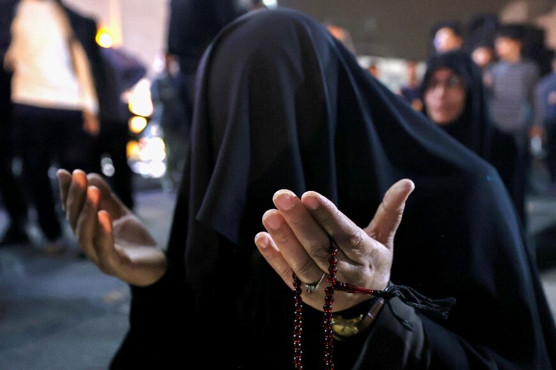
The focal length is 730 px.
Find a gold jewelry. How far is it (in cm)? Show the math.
Location: (355, 323)
Opposite edges: (332, 335), (383, 303)
Size in pixels = √((383 - 332)² + (335 - 303)²) = 60 px
Real size ≈ 5.8 cm
Distance from the camera = focal length · real size / size in pixels = 730 · 5.8 / 60 = 70.6 cm
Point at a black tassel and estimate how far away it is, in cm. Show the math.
Location: (415, 302)
Opposite edges: (372, 292), (449, 310)
Size in pixels = √((449 - 372)² + (310 - 292)²) = 79 px
Real size ≈ 7.2 cm
Distance from the camera = focal length · real size / size in pixels = 730 · 7.2 / 79 = 66.5 cm
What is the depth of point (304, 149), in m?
0.765
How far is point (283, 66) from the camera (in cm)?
77.6
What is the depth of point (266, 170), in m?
0.746
